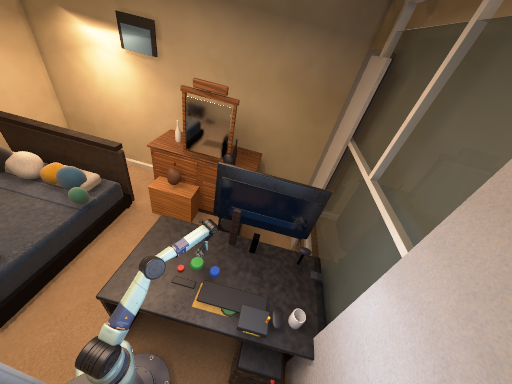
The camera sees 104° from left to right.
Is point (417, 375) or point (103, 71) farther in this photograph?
point (103, 71)

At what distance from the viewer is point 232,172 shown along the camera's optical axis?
4.074 feet

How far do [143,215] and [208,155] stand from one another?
121.4 cm

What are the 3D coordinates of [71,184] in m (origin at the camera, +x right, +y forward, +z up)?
(-1.886, 2.066, 0.077)

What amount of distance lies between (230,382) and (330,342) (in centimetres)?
98.3

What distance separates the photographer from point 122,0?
218.9cm

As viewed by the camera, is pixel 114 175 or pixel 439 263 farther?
pixel 114 175

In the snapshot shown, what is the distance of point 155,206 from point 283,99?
7.002ft

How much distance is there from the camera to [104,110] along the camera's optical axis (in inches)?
117.92

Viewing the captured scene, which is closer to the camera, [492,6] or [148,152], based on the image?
[492,6]

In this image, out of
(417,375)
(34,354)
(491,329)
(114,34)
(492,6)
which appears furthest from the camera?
(114,34)

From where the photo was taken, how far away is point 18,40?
243.5 centimetres

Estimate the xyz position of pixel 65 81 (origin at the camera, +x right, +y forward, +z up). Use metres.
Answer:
(-2.675, 2.838, 1.552)

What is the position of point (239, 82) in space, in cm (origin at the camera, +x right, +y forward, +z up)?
(-20.1, 246.0, 133.3)

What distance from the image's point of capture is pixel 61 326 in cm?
164.9

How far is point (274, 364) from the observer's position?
1.31 m

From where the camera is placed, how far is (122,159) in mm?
2338

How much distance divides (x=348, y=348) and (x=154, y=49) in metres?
3.22

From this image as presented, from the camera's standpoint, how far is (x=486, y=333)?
1.451ft

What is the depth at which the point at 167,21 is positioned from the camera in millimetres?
2229

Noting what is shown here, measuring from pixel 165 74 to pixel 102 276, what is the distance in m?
2.42

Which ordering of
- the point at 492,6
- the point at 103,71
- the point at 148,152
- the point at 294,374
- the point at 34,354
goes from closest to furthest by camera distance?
1. the point at 492,6
2. the point at 294,374
3. the point at 34,354
4. the point at 103,71
5. the point at 148,152

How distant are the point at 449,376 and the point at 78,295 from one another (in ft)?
8.30
